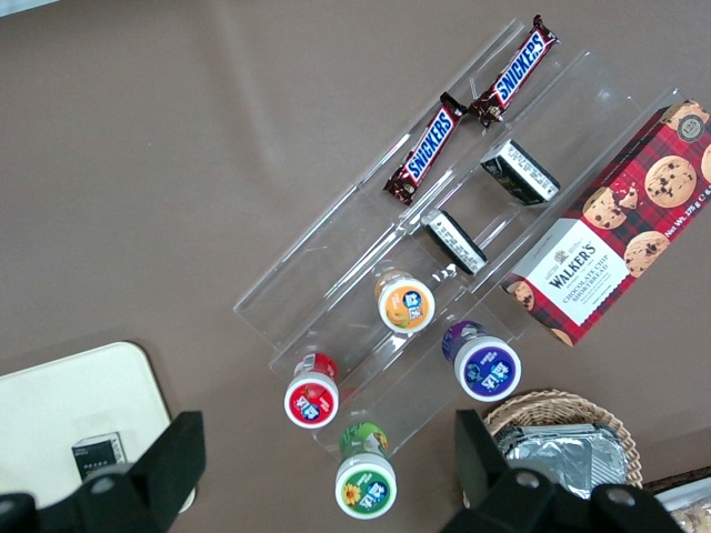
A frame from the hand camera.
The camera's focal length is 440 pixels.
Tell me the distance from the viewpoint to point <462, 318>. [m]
0.547 m

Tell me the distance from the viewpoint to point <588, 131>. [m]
0.553 m

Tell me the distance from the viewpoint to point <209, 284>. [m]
0.564 m

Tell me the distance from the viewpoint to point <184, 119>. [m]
0.543 m

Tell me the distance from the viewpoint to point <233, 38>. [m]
0.536 m

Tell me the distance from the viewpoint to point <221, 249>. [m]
0.560 m

